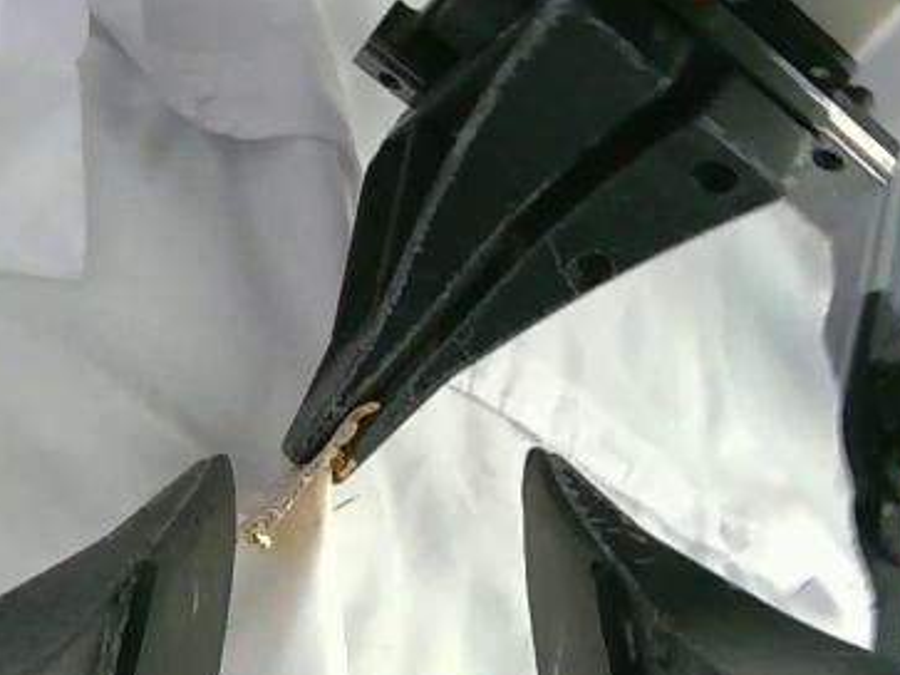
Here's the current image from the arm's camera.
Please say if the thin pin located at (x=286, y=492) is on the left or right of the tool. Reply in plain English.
My answer: left.

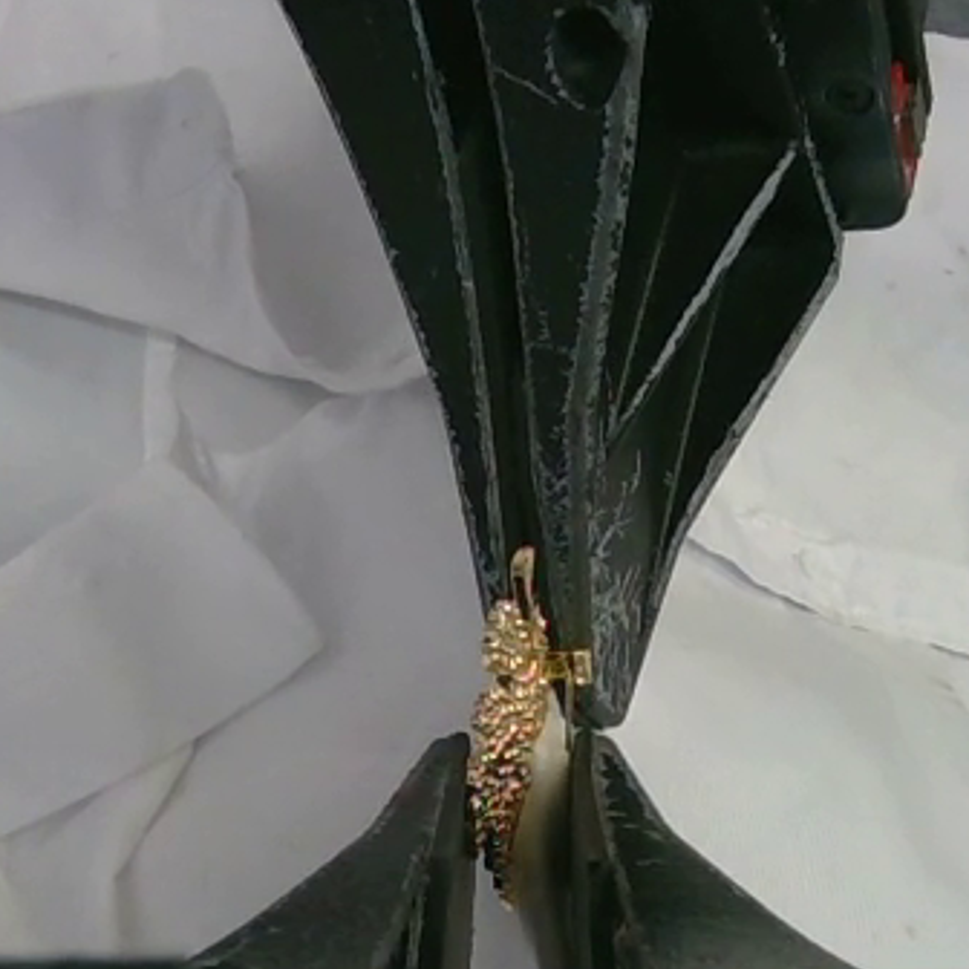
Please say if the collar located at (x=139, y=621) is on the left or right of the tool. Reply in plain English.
My answer: left.

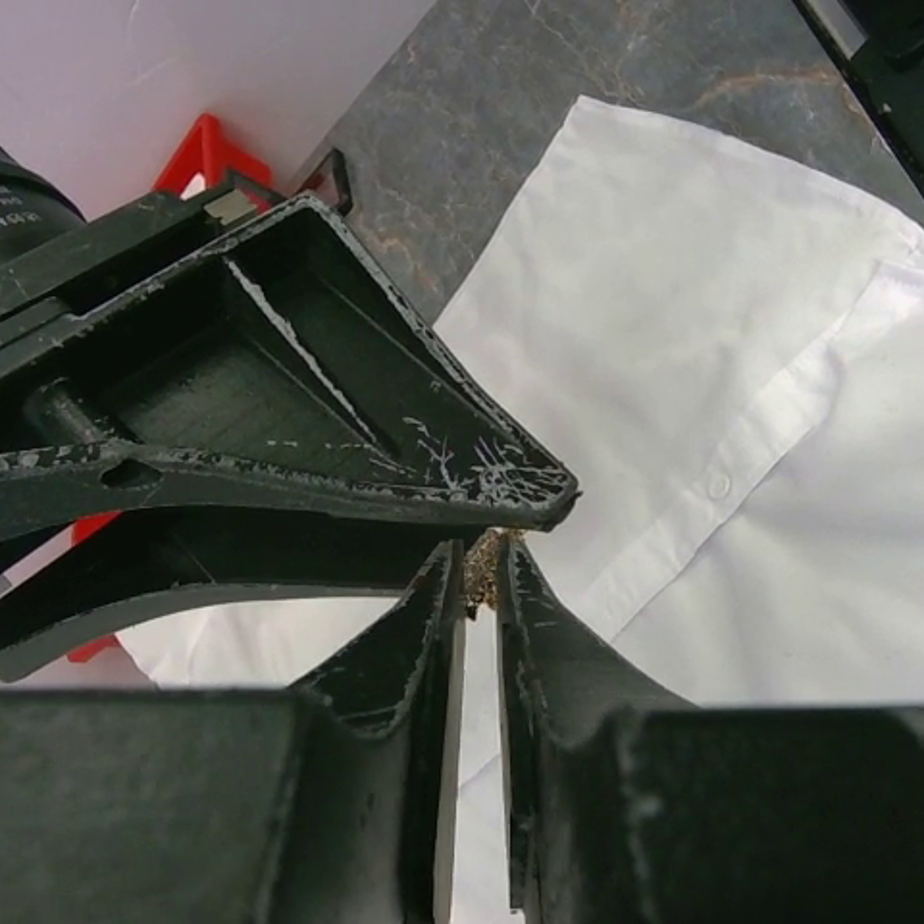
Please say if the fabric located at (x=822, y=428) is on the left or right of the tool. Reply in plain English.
My answer: right.

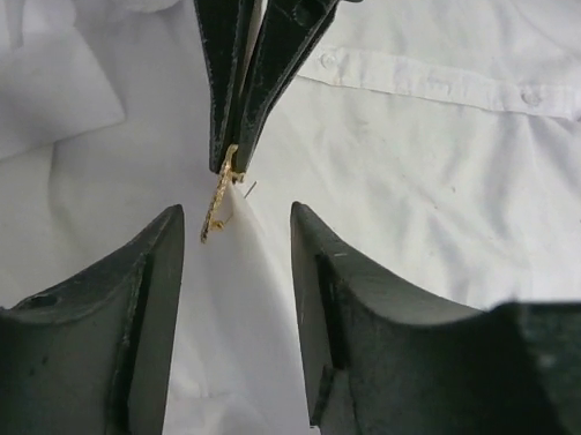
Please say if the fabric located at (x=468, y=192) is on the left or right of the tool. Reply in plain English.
My answer: right.

